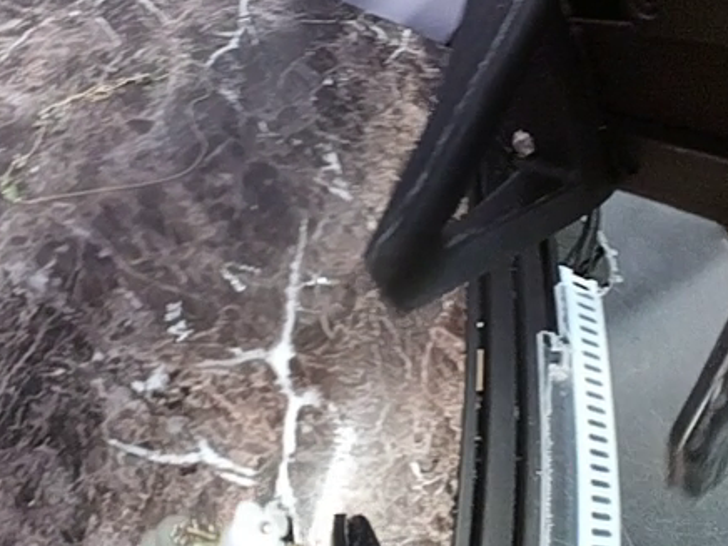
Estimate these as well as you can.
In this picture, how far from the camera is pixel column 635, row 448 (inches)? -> 14.4
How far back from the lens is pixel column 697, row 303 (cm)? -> 51.0
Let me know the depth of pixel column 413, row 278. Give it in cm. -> 11.3
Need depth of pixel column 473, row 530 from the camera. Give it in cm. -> 29.1
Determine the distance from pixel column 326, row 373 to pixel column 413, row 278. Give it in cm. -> 20.1
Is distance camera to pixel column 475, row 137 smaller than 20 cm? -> Yes
